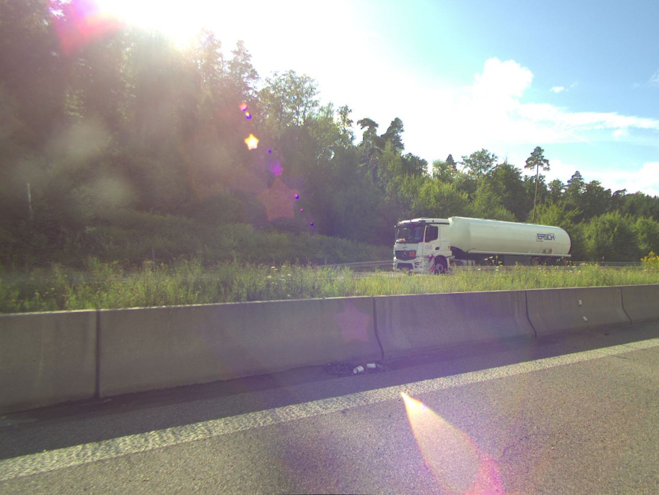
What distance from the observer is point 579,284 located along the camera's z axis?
8.68 m

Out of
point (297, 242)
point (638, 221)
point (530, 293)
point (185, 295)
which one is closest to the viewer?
point (185, 295)

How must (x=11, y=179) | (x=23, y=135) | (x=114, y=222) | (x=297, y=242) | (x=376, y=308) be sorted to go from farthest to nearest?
(x=23, y=135)
(x=297, y=242)
(x=114, y=222)
(x=11, y=179)
(x=376, y=308)

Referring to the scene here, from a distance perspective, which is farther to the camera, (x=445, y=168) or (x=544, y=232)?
(x=445, y=168)

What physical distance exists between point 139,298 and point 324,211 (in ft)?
173

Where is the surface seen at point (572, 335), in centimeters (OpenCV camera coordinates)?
(450, 157, 751)

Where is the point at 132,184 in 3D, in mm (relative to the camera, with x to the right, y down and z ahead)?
(-16076, -4921, 33048)

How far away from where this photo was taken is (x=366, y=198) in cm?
5213

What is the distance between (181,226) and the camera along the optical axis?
90.4 feet

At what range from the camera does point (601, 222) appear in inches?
2115

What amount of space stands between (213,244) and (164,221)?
3707mm

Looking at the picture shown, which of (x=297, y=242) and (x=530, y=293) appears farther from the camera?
(x=297, y=242)

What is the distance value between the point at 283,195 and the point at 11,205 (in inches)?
900

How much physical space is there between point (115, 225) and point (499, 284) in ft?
82.6

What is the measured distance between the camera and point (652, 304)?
5153 mm

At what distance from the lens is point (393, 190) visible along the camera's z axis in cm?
5624

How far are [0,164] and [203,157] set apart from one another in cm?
2518

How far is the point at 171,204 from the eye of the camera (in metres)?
34.0

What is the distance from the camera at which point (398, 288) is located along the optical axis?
652cm

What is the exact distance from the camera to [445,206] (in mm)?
33588

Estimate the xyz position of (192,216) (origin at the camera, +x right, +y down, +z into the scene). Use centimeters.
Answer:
(-1048, -226, 3111)

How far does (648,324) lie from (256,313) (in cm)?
493

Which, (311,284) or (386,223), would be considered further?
(386,223)
